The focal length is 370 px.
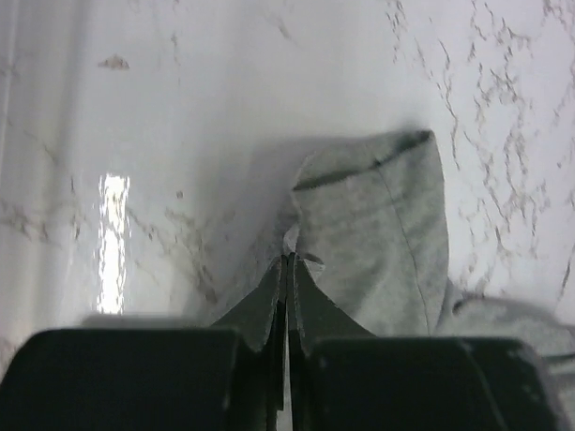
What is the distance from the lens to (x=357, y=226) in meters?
0.193

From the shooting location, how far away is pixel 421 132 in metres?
0.195

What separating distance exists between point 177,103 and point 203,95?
0.039ft

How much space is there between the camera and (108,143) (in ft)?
0.531

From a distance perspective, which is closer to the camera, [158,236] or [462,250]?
[158,236]

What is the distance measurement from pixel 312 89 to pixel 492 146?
0.116 meters

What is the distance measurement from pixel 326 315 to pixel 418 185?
0.429 feet

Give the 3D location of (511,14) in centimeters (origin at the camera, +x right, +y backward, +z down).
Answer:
(12.2, -19.7, -11.0)

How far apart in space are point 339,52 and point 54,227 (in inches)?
6.11

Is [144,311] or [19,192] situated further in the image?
[144,311]

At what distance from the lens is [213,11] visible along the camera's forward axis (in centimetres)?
16.1

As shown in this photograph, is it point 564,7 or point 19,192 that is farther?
point 564,7

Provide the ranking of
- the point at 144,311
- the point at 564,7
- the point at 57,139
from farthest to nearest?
the point at 564,7 > the point at 144,311 > the point at 57,139

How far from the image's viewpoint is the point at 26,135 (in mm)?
153

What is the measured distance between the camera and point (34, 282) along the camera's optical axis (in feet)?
0.547

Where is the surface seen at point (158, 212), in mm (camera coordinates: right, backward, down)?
(-61, -174, -2)

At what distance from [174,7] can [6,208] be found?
113 millimetres

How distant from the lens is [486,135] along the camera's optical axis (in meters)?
0.210

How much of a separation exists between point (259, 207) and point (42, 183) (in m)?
0.096

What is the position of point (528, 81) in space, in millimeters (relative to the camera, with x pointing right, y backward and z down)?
(140, -210, -78)

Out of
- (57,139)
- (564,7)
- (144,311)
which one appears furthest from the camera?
(564,7)

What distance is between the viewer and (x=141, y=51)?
0.515 ft

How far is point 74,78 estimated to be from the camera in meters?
0.153
